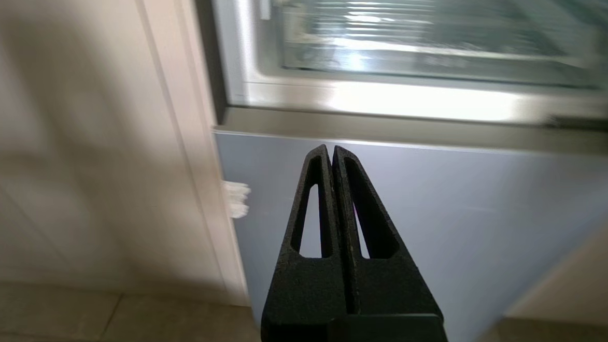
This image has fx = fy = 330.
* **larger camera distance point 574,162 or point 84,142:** Point 84,142.
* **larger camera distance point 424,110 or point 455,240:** Point 455,240.
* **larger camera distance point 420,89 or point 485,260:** Point 485,260.
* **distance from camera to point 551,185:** 20.8 inches.
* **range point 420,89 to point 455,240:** 12.4 inches.
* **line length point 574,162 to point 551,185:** 2.0 inches.
